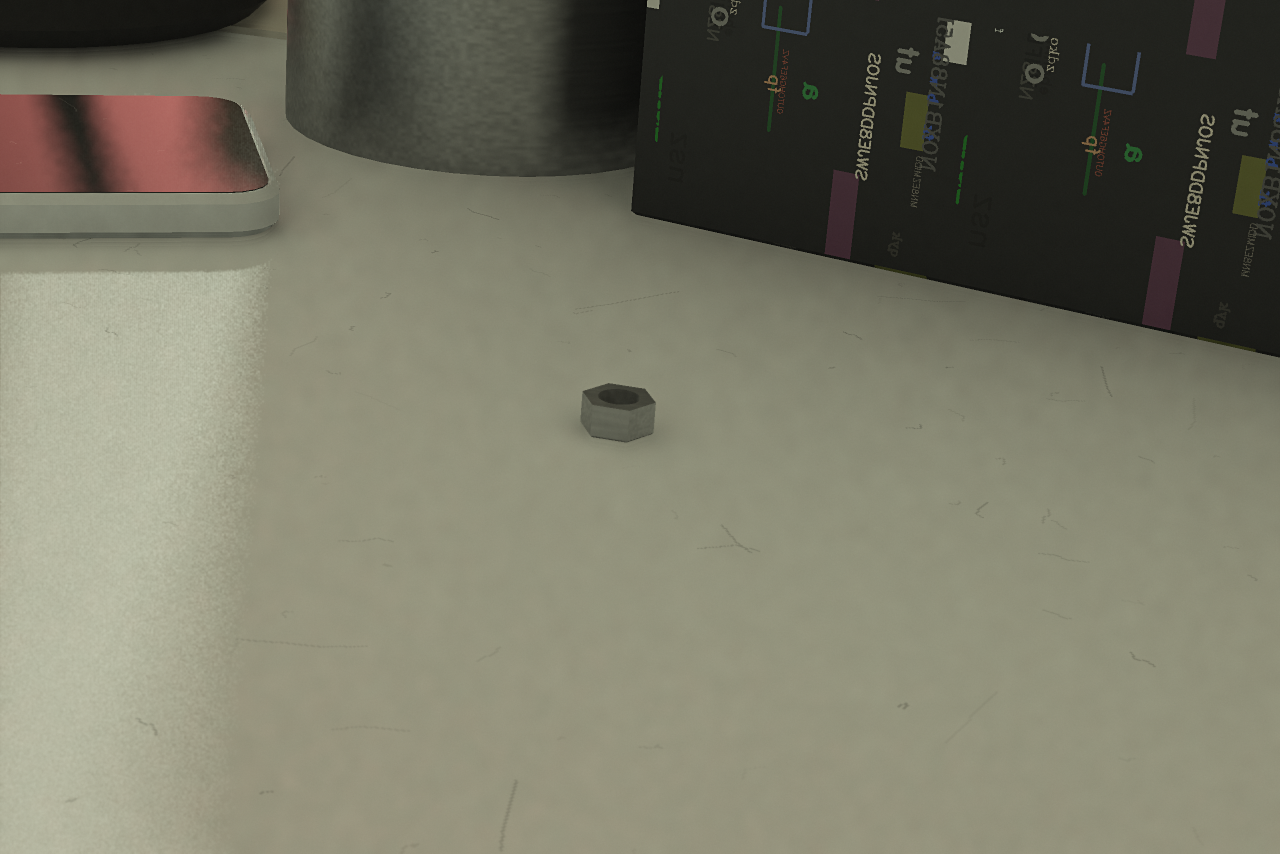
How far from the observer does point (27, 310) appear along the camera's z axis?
1.238 feet

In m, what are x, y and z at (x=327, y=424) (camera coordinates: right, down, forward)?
(-0.045, 0.000, 0.343)

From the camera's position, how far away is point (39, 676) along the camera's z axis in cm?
26.8

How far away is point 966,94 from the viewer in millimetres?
412

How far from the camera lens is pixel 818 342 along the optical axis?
1.285 feet

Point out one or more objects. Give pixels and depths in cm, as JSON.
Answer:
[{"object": "nut", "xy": [618, 412], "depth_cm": 34.3}]

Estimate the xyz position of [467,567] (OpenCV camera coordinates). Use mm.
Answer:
(-22, 18, 302)

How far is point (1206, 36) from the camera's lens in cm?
39.0

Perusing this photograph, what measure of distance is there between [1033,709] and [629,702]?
4.8 centimetres

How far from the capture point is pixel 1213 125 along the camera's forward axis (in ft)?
1.294

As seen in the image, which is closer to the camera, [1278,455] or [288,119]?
[1278,455]

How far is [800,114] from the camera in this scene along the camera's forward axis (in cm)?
42.8

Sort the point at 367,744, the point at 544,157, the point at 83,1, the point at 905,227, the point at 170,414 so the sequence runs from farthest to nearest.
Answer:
the point at 83,1 → the point at 544,157 → the point at 905,227 → the point at 170,414 → the point at 367,744

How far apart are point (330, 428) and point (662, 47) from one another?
0.128m

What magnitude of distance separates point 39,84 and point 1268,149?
26.0 centimetres

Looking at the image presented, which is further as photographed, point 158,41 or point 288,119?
point 158,41

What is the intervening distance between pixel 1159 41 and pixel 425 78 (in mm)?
145

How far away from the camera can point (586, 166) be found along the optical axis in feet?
1.553
